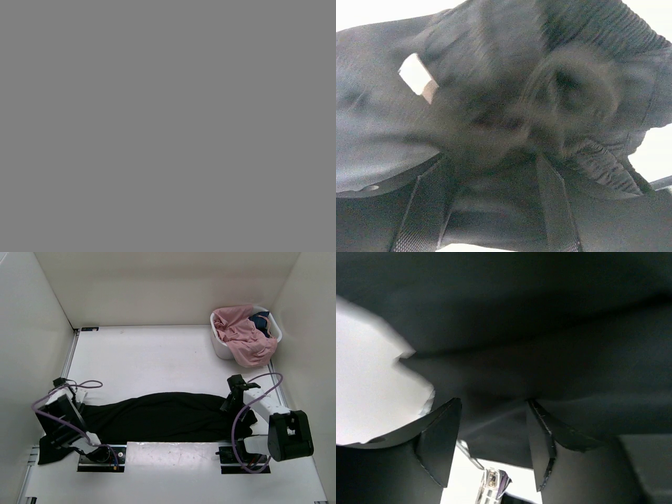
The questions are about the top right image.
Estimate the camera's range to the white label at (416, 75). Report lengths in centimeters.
Approximately 10.9 cm.
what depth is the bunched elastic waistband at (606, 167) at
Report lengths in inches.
Approximately 4.8 in.
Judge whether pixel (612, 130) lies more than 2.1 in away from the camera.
Yes.
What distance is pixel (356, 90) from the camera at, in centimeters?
Approximately 11.4 cm.
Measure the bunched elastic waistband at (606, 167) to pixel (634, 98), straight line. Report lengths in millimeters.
Approximately 42 mm.
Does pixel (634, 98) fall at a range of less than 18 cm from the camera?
Yes.
